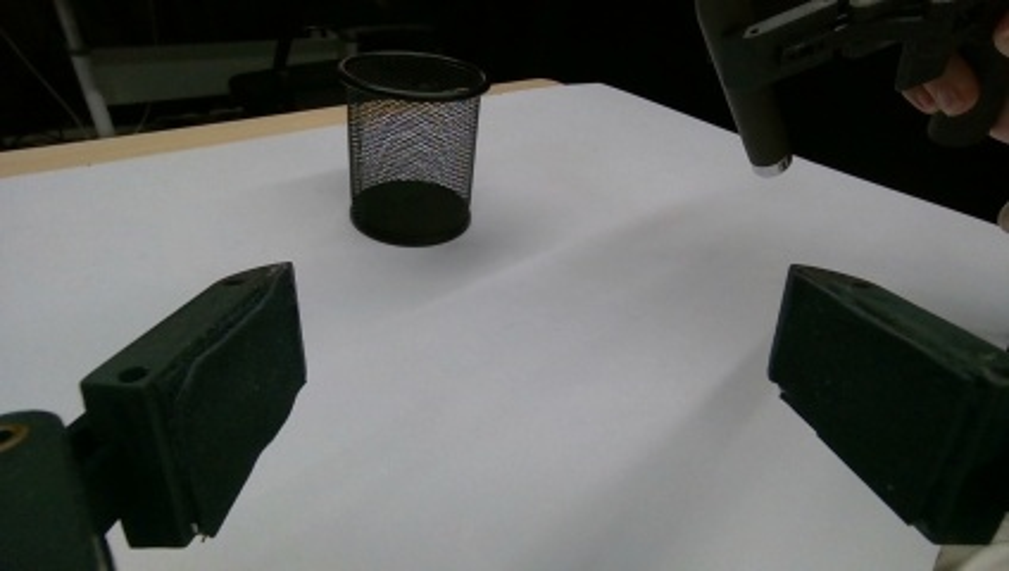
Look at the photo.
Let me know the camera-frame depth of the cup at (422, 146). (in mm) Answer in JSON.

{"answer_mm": 295}

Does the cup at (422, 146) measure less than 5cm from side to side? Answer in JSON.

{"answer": false}

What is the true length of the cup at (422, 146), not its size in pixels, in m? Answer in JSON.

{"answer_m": 0.125}

